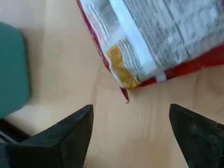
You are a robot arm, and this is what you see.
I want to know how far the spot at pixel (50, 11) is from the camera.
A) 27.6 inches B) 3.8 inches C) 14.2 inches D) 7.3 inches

D)

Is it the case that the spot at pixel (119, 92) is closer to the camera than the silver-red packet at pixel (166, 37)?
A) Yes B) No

B)

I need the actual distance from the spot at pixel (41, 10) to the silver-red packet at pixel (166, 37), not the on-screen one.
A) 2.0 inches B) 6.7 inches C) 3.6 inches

B)

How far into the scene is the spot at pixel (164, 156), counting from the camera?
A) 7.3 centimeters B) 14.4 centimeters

B)

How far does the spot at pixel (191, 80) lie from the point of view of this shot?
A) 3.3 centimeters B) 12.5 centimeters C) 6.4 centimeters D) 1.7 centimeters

B)

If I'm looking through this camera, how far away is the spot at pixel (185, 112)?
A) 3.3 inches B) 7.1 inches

A)

